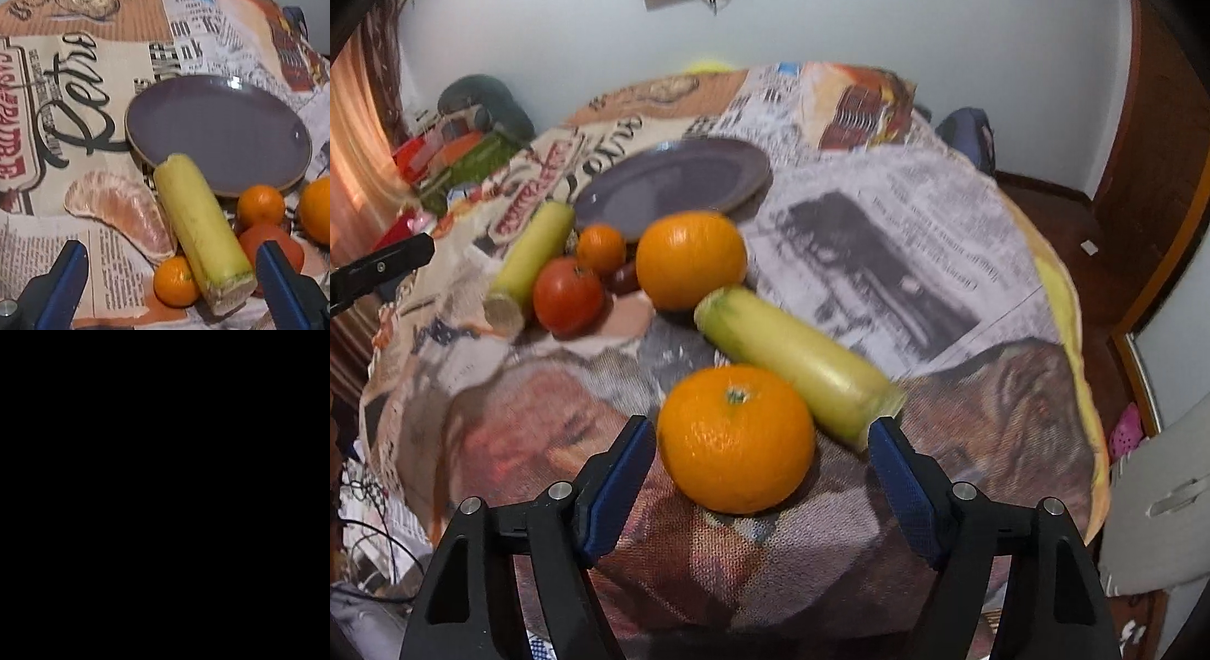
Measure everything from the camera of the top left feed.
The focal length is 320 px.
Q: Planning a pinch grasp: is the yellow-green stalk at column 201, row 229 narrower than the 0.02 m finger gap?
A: nope
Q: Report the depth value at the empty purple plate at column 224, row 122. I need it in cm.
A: 34 cm
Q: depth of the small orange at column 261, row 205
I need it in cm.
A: 22 cm
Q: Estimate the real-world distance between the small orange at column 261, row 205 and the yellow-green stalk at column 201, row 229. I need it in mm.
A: 59 mm
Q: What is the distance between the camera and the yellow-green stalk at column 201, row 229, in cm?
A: 19 cm
